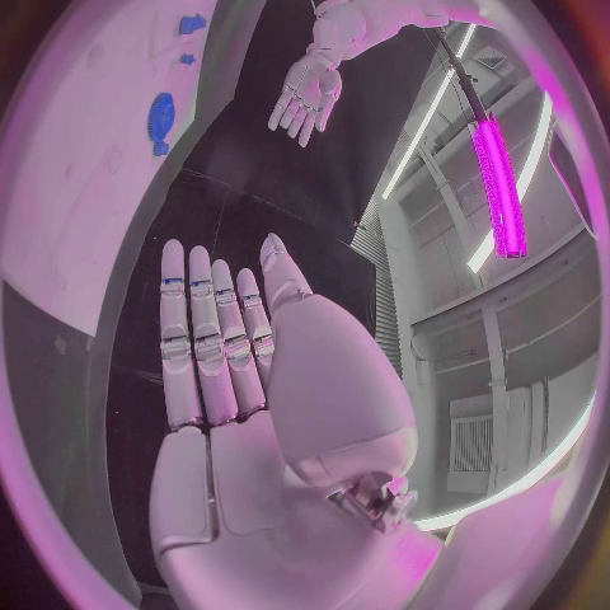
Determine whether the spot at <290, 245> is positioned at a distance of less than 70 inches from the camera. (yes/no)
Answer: yes
